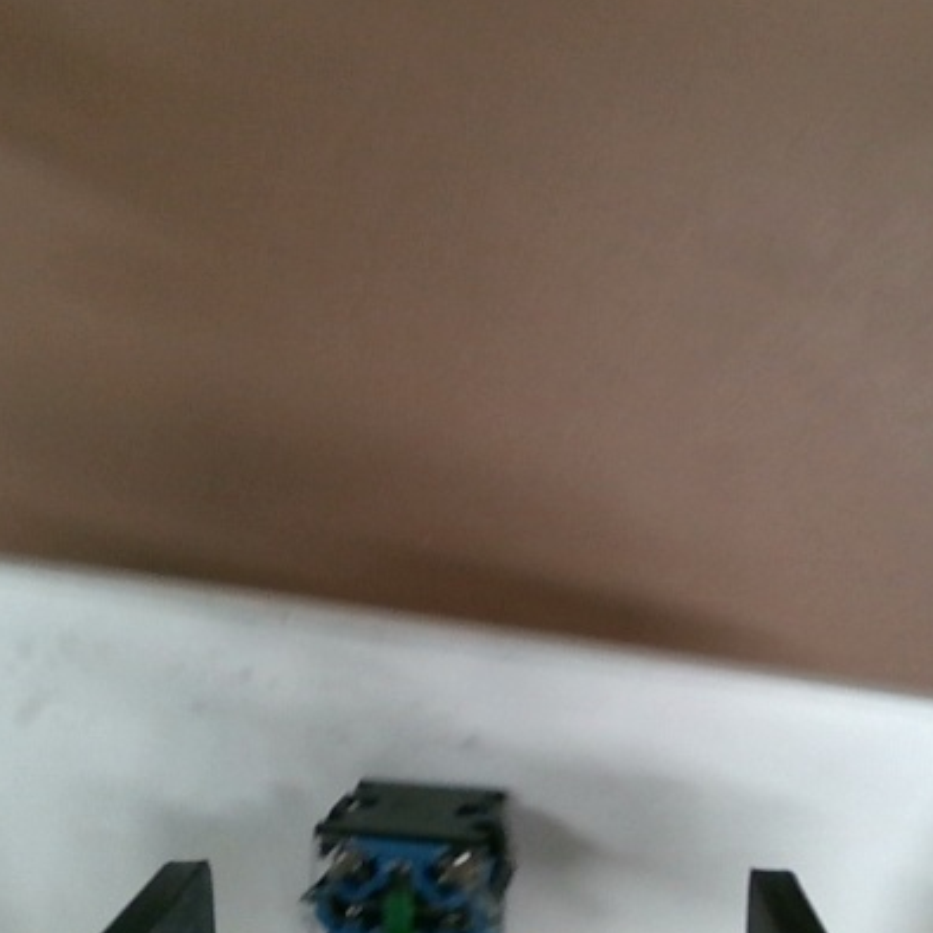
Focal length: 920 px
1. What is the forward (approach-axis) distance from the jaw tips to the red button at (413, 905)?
14 mm
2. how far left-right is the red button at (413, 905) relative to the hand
left by 15 mm
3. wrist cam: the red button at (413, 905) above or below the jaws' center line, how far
down by 11 mm
